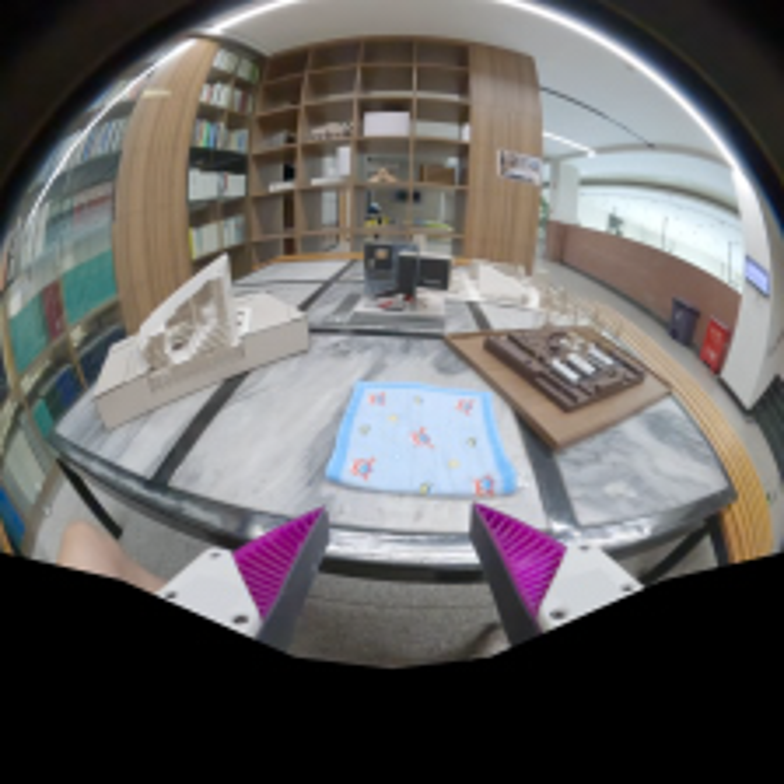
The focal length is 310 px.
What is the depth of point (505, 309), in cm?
106.2
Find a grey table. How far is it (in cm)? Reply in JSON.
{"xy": [264, 439], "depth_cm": 45.7}
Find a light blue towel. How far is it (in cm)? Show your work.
Pixel: (428, 439)
Edges: (337, 439), (498, 439)
Size in the image = 498 - 337 = 161 px
Physical size ≈ 25.3 cm
Distance from the camera = focal length × physical size / size in the image = 310 × 25.3 / 161 = 48.7 cm
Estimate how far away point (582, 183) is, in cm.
502.3
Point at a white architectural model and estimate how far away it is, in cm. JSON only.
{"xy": [194, 344], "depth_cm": 54.7}
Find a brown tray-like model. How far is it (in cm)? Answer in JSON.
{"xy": [572, 372], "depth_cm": 58.0}
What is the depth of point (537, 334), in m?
0.746
